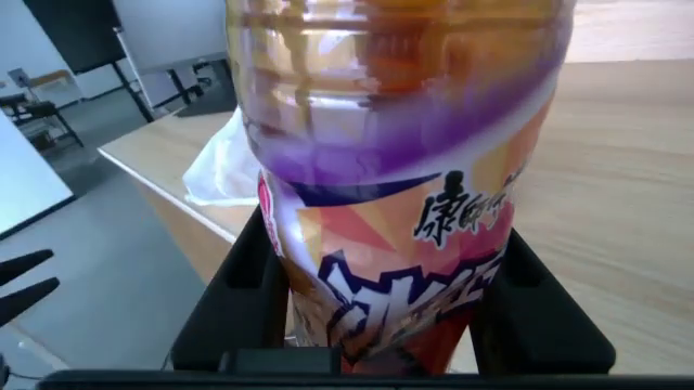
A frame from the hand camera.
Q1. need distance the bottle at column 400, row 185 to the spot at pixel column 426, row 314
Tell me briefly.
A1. Approximately 0.033 m.

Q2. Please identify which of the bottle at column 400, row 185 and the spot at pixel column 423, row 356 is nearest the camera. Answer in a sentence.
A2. That's the bottle at column 400, row 185.

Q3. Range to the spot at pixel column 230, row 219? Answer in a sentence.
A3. That's 0.435 m.

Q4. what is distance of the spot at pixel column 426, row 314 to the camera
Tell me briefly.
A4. Estimated at 0.077 m.

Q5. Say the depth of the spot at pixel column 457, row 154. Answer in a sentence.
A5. I'd estimate 0.059 m.

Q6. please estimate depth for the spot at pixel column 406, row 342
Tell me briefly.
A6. Maybe 0.081 m.

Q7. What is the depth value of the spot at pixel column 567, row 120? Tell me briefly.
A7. 0.393 m or so.

